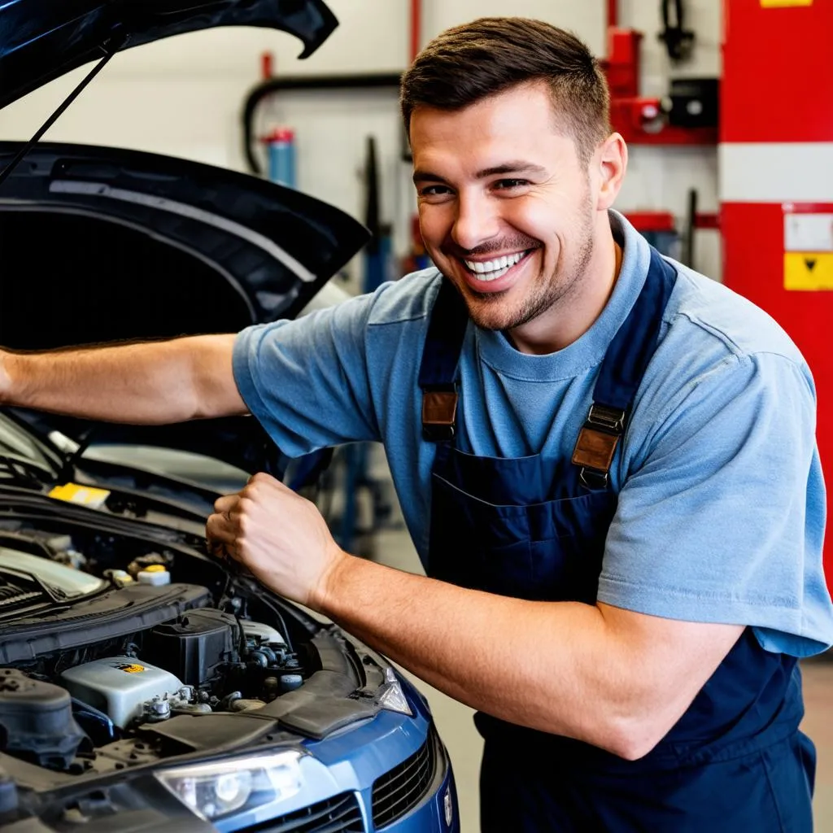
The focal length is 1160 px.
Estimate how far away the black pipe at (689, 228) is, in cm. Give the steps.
Edges: (695, 188), (687, 266)
Physical size ≈ 33.7 cm
Apparent size = √((695 - 687)² + (266 - 188)²) = 78 px
Distance from the camera = focal length × physical size / apparent size = 1160 × 33.7 / 78 = 501.2 cm
